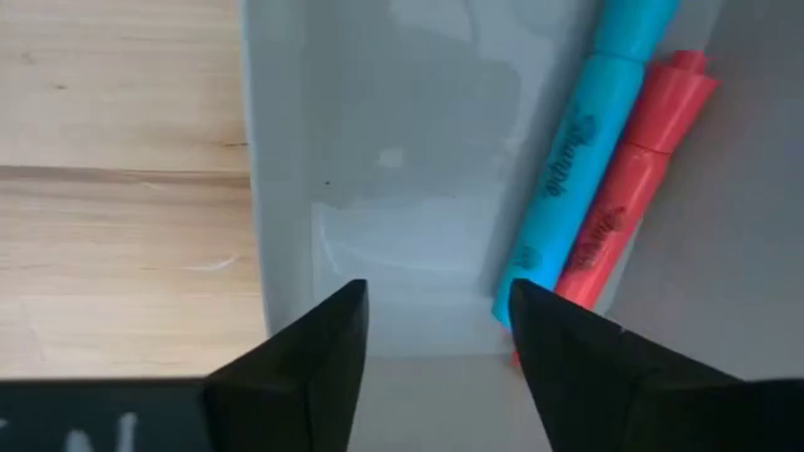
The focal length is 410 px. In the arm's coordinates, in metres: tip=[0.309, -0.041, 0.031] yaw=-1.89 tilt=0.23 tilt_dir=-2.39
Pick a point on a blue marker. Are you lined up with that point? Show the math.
Blue marker: at (578, 163)
Spot straight below the gripper: (413, 237)
Error right in the picture ~ 0.048 m
Error up in the picture ~ 0.029 m
Picture right, in the arm's axes = (cos(yaw), sin(yaw)) = (cos(-1.89), sin(-1.89)) = (-0.314, -0.949)
Picture up, in the arm's axes = (-sin(yaw), cos(yaw)) = (0.949, -0.314)
Move = error right * picture right + error up * picture up = 0.048 * (-0.314, -0.949) + 0.029 * (0.949, -0.314) = (0.012, -0.055) m
New position = tip + move = (0.309, -0.041) + (0.012, -0.055) = (0.321, -0.096) m
Length of the move = sqrt(0.012**2 + (-0.055)**2) = 0.056 m
Lined up (within 0.02 m)? 0.056 >= 0.02, so no
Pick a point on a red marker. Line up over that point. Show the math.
Red marker: at (628, 188)
Spot straight below the gripper: (413, 237)
Error right in the picture ~ 0.066 m
Error up in the picture ~ 0.021 m
Picture right, in the arm's axes = (cos(yaw), sin(yaw)) = (cos(-1.89), sin(-1.89)) = (-0.314, -0.949)
Picture up, in the arm's axes = (-sin(yaw), cos(yaw)) = (0.949, -0.314)
Move = error right * picture right + error up * picture up = 0.066 * (-0.314, -0.949) + 0.021 * (0.949, -0.314) = (-0.001, -0.069) m
New position = tip + move = (0.309, -0.041) + (-0.001, -0.069) = (0.308, -0.110) m
Length of the move = sqrt((-0.001)**2 + (-0.069)**2) = 0.069 m
Lined up already (within 0.02 m)? 0.069 >= 0.02, so no
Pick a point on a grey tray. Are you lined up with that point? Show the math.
Grey tray: at (377, 188)
Spot straight below the gripper: (413, 237)
Error right in the picture ~ -0.012 m
Error up in the picture ~ 0.019 m
Picture right, in the arm's axes = (cos(yaw), sin(yaw)) = (cos(-1.89), sin(-1.89)) = (-0.314, -0.949)
Picture up, in the arm's axes = (-sin(yaw), cos(yaw)) = (0.949, -0.314)
Move = error right * picture right + error up * picture up = -0.012 * (-0.314, -0.949) + 0.019 * (0.949, -0.314) = (0.022, 0.005) m
New position = tip + move = (0.309, -0.041) + (0.022, 0.005) = (0.331, -0.036) m
Length of the move = sqrt(0.022**2 + 0.005**2) = 0.023 m
Lined up (within 0.02 m)? 0.023 >= 0.02, so no
